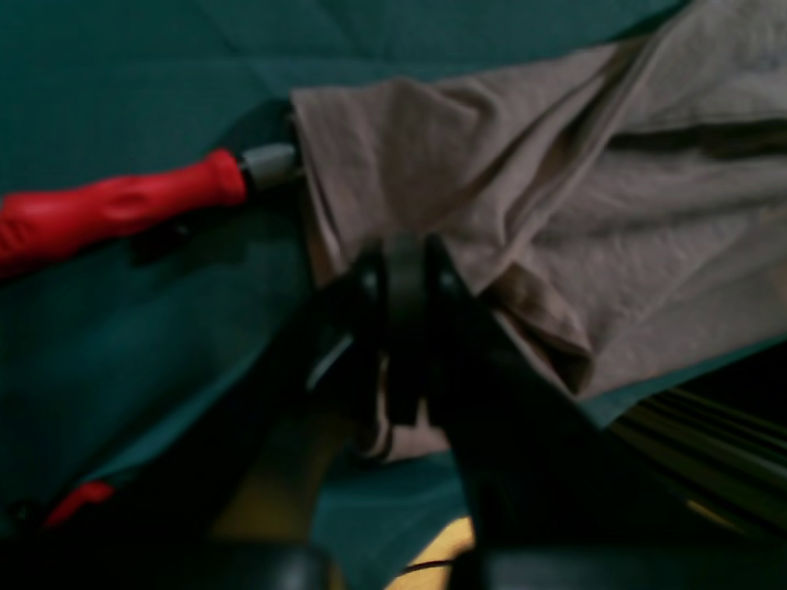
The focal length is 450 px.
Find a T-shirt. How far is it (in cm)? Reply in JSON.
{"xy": [606, 212], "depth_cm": 19.7}
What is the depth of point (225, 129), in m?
0.140
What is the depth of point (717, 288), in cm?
23.9
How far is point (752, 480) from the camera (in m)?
0.293
